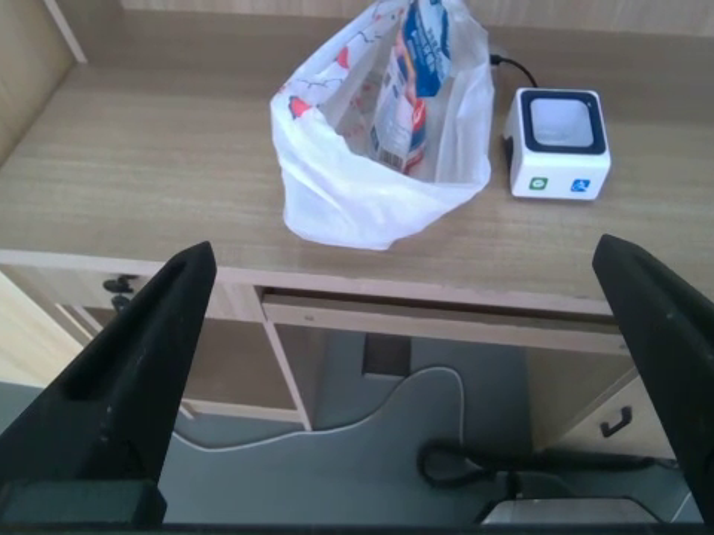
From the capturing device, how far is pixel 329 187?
437 millimetres

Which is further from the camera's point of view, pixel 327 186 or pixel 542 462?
pixel 542 462

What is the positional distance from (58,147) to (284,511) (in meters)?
0.767

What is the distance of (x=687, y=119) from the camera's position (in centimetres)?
60.9

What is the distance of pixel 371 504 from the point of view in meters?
0.979

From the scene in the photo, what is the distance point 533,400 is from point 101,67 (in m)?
0.992

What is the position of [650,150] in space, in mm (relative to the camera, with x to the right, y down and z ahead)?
(339, -135, 578)

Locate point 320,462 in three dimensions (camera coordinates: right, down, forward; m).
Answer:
(-0.077, 0.408, 1.028)

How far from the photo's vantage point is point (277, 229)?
509 millimetres

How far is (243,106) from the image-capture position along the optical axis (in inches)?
24.56

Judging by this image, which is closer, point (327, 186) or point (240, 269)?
point (327, 186)

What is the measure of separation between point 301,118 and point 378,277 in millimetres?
161

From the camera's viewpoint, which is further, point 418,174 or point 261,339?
point 261,339

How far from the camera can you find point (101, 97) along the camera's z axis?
63.3 centimetres

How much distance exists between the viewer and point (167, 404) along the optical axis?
0.099 m

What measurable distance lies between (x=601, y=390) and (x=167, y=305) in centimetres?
75.8

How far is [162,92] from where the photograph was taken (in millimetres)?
640

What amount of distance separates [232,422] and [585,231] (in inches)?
33.49

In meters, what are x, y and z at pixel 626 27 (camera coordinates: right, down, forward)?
(0.381, -0.340, 0.708)

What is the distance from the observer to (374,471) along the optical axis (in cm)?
101.6

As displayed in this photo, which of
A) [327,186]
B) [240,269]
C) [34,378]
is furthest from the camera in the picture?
[34,378]

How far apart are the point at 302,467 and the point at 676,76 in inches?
36.55

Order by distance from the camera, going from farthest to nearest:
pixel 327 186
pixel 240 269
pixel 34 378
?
pixel 34 378 > pixel 240 269 > pixel 327 186
